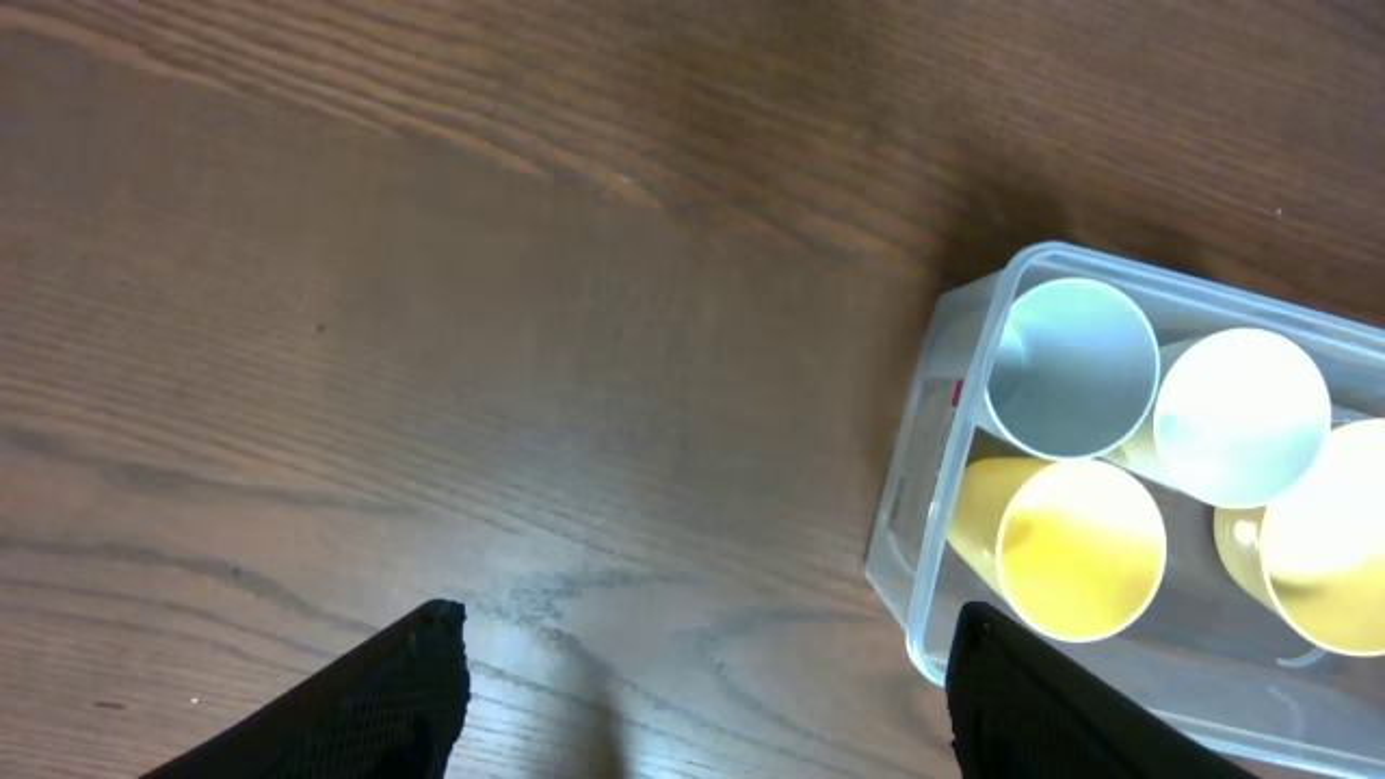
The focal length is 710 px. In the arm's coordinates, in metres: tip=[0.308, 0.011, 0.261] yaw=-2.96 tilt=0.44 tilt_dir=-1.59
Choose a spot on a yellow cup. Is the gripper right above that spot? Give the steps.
Yellow cup: pixel (1054, 533)
Spot straight below the gripper: (645, 442)
Gap right in the picture ≈ 0.187 m
Gap up in the picture ≈ -0.036 m
Picture right, in the arm's axes = (cos(yaw), sin(yaw)) = (cos(-2.96), sin(-2.96)) = (-0.984, -0.181)
Picture up, in the arm's axes = (-sin(yaw), cos(yaw)) = (0.181, -0.984)
Move = gap right × picture right + gap up × picture up = 0.187 × (-0.984, -0.181) + (-0.036) × (0.181, -0.984) = (-0.191, 0.002) m
Target = tip + move = (0.308, 0.011) + (-0.191, 0.002) = (0.117, 0.013) m
Length of the move = √((-0.191)² + 0.002²) = 0.191 m
Lined up (within 0.02 m)? 0.191 ≥ 0.02, so no
